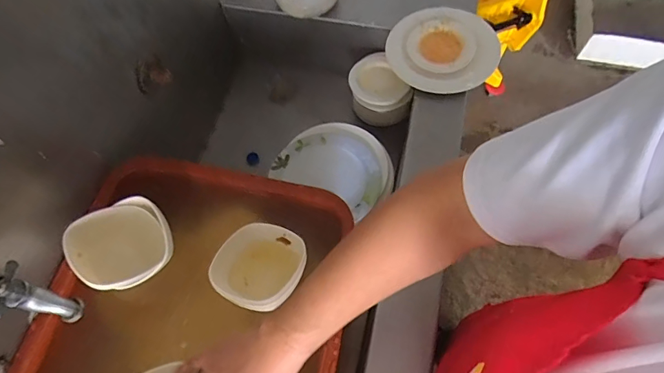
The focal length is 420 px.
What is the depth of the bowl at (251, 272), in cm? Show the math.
Endpoints: (283, 227), (236, 305)
Actual size ≈ 14.3 cm
Size in the image = √((283 − 236)² + (305 − 227)²) = 91 px
Depth = focal length × actual size / size in the image = 420 × 14.3 / 91 = 66.0 cm
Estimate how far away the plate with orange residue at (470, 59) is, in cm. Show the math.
Endpoints: (384, 48), (500, 48)
Actual size ≈ 25.9 cm
Size in the image = 500 − 384 = 116 px
Depth = focal length × actual size / size in the image = 420 × 25.9 / 116 = 93.8 cm
